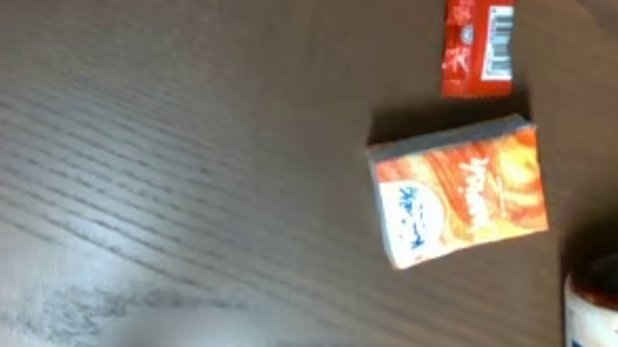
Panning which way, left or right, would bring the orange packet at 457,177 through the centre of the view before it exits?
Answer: right
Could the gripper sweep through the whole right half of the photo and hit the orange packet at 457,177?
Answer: yes
